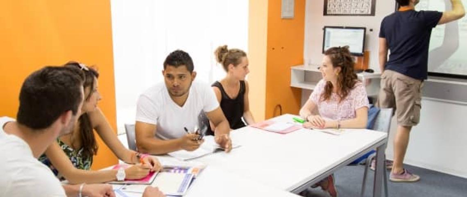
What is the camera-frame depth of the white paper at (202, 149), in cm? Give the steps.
Opposite edges: (171, 156), (213, 137)
Actual size parallel to the image plane ≈ 24.2 cm
Size in the image = √((213 - 171)² + (156 - 137)²) = 46 px
Focal length ≈ 420 px
Depth = focal length · actual size / size in the image = 420 · 24.2 / 46 = 221.0 cm
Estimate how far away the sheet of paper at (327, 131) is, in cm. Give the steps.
Opposite edges: (312, 129), (342, 132)
Actual size parallel to the image plane ≈ 18.6 cm
Size in the image = √((342 - 312)² + (132 - 129)²) = 30 px
Depth = focal length · actual size / size in the image = 420 · 18.6 / 30 = 260.4 cm
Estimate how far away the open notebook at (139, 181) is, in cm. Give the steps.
Opposite edges: (109, 181), (152, 182)
Actual size parallel to the image plane ≈ 17.8 cm
Size in the image = √((152 - 109)² + (182 - 181)²) = 43 px
Depth = focal length · actual size / size in the image = 420 · 17.8 / 43 = 173.9 cm
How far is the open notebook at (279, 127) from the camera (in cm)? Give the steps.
Opposite edges: (251, 124), (299, 129)
Actual size parallel to the image plane ≈ 30.8 cm
Size in the image = √((299 - 251)² + (129 - 124)²) = 48 px
Depth = focal length · actual size / size in the image = 420 · 30.8 / 48 = 269.5 cm
